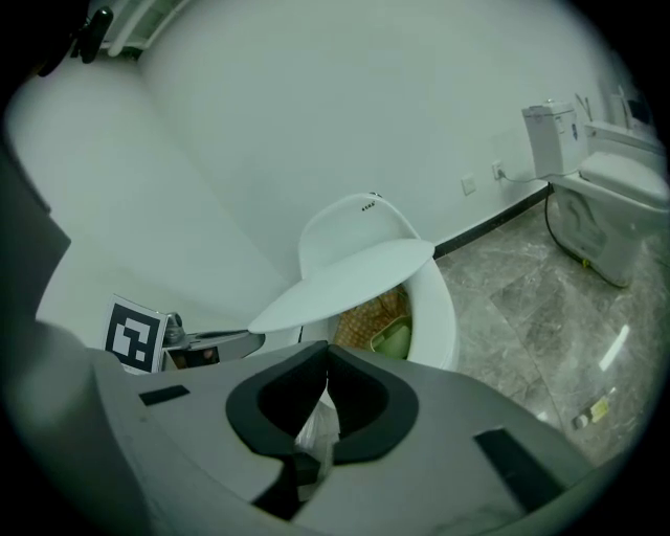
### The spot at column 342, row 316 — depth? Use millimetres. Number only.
497

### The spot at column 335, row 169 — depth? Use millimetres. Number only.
675

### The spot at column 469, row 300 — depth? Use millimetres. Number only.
565

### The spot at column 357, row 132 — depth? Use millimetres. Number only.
578

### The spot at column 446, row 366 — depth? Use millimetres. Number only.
181

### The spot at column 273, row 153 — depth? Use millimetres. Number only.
646

